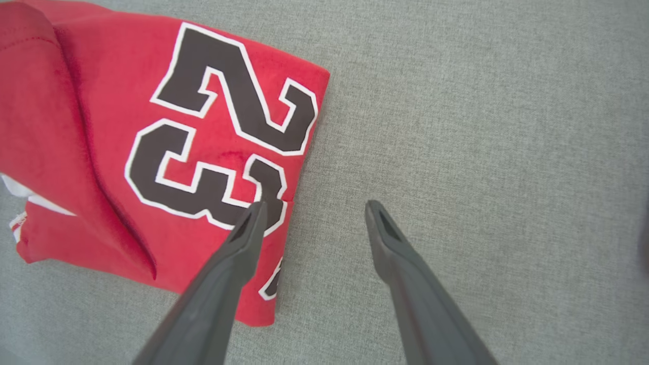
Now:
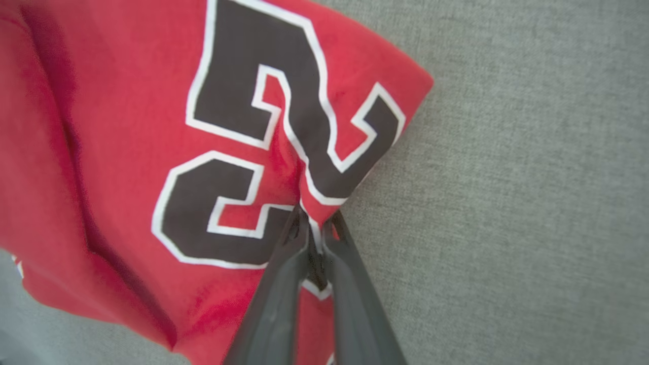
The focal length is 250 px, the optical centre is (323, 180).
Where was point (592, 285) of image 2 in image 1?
[439, 217]
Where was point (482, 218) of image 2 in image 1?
[371, 178]
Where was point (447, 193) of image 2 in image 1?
[350, 163]
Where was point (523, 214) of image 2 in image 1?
[394, 174]
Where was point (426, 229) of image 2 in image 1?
[337, 186]
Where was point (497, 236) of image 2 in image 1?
[380, 188]
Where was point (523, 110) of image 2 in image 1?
[393, 114]
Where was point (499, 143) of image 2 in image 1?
[380, 133]
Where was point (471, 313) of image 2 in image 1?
[366, 239]
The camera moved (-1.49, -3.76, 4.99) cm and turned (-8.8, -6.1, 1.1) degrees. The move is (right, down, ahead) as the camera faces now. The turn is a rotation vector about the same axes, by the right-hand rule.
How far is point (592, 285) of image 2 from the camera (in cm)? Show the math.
In image 1: (439, 217)
Lens distortion: too large to triangulate
Depth ≈ 8.0 cm
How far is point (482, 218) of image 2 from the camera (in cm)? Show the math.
In image 1: (371, 178)
Lens distortion: small
Without the rotation = (371, 178) rotated by (8.8, 6.1, -1.1) degrees = (400, 137)
Disparity in x = 400 - 482 = -82 px
Pixels from centre = 400 - 323 = 77 px
Depth = (focal length · move right - pixels from centre · move ahead) / disparity = (250 · (-1.49) - 77 · 4.99) / (-82) = (-372.5 - 384.23) / (-82) = -756.73 / (-82) = 9.2 cm
